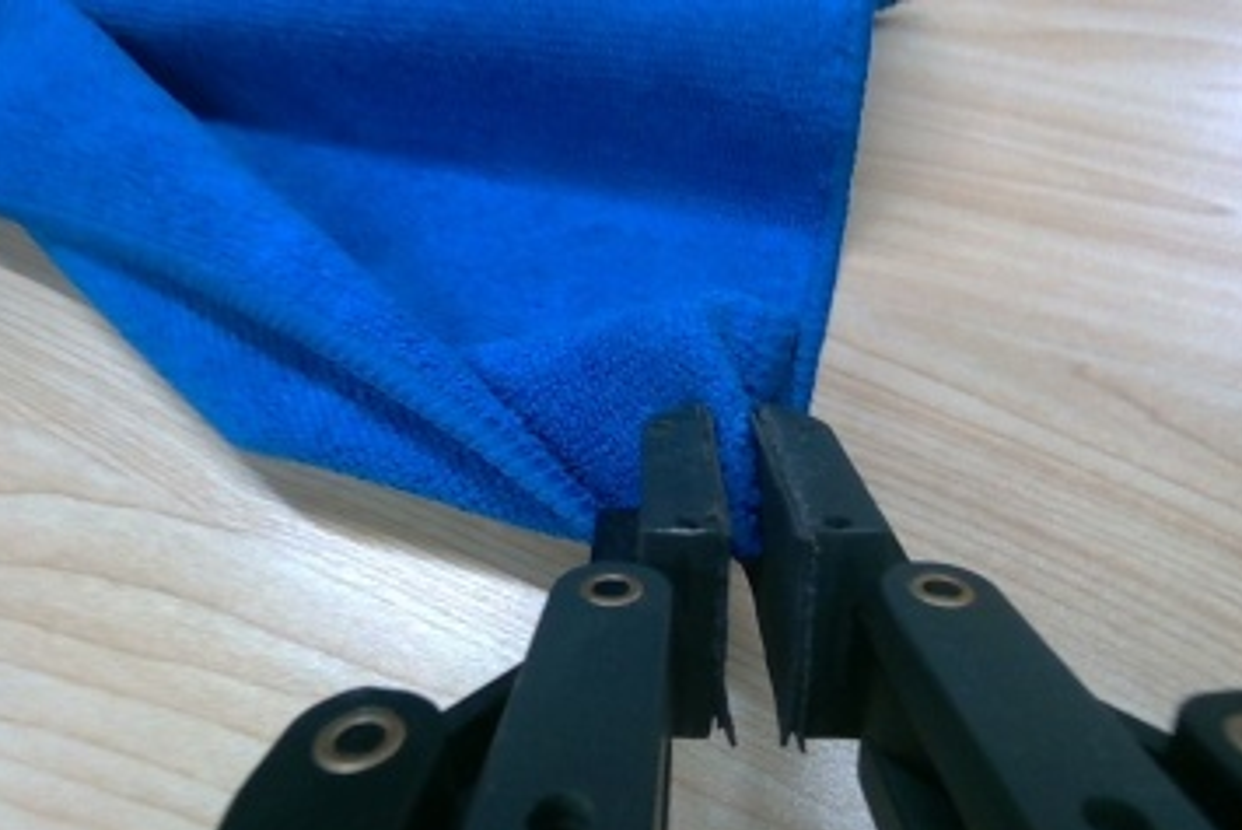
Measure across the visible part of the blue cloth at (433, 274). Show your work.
Actual size ~ 16.6 cm
Edge pixels: (68, 274), (834, 274)
Size in pixels = 834 - 68 = 766 px
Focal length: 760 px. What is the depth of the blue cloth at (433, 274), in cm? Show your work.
Depth = focal length * actual size / size in pixels = 760 * 16.6 / 766 = 16.5 cm
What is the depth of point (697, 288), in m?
0.160
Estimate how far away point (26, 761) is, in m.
0.118
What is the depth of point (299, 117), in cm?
19.1
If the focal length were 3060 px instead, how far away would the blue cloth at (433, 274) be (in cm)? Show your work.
Depth = focal length * actual size / size in pixels = 3060 * 16.6 / 766 = 66.3 cm
